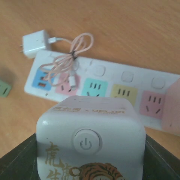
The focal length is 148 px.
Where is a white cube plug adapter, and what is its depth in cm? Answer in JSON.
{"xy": [89, 139], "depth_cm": 6.8}
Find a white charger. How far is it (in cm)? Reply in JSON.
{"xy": [36, 43], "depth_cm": 25.8}
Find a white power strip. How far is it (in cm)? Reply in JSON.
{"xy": [119, 81], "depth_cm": 21.1}
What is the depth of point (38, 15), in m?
0.307
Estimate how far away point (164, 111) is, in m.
0.182
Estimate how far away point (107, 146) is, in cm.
6.8
